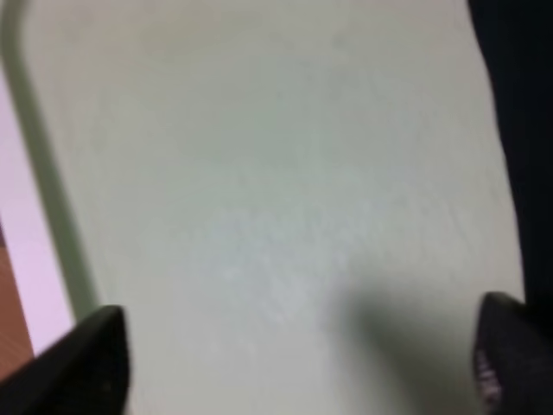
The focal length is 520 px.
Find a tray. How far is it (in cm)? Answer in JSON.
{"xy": [260, 173], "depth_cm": 21.5}
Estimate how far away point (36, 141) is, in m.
0.26
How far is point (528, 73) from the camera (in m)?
0.18
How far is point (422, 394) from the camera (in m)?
0.18
